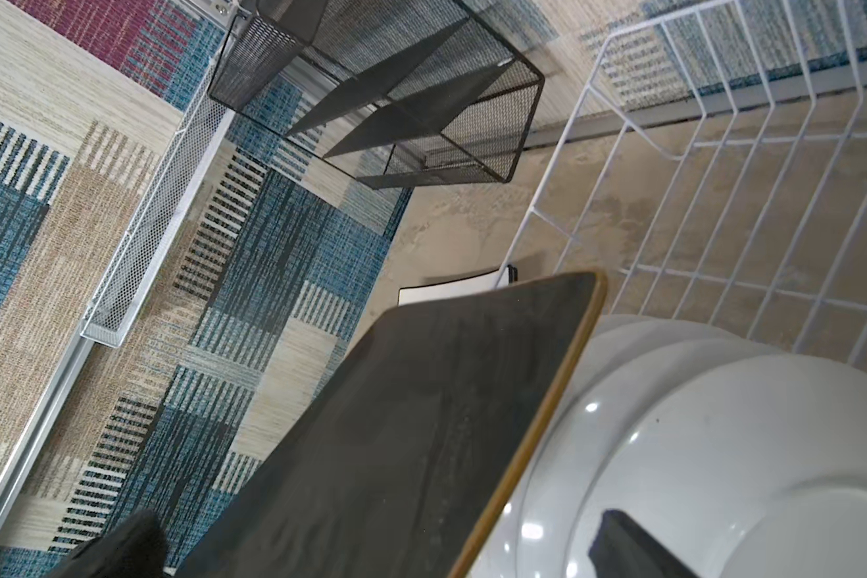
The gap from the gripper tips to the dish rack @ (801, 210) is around 399 millimetres.
